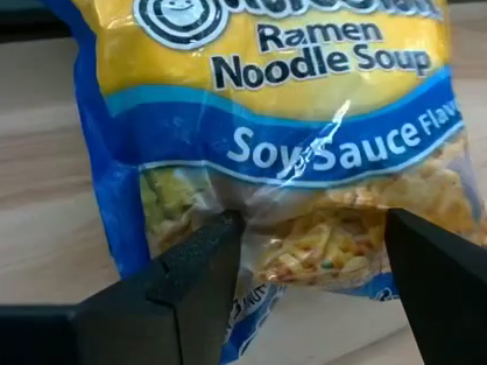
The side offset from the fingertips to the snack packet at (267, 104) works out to 1.3 centimeters left.
